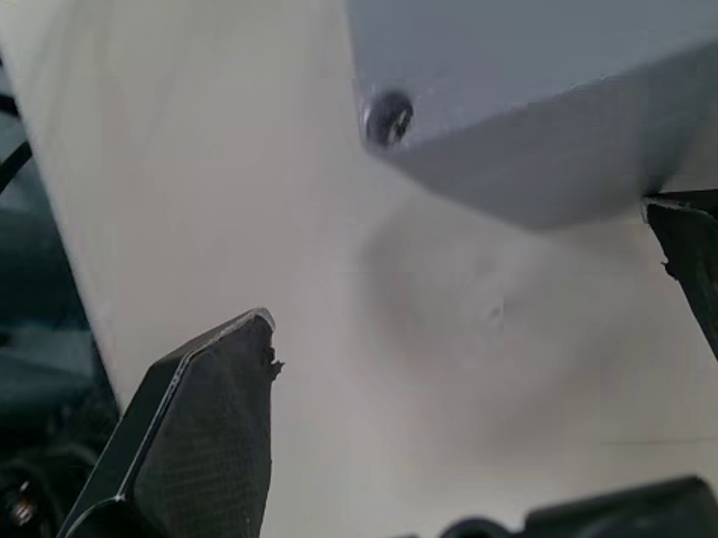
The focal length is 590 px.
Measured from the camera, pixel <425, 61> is 2.7 inches away.
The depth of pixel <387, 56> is 2.9 inches.
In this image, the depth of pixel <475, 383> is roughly 4.5 inches.
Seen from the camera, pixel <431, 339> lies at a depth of 4.7 inches.
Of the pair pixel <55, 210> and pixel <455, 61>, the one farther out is pixel <55, 210>.
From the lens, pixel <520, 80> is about 2.5 inches away.
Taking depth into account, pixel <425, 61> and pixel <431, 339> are 2.5 inches apart.
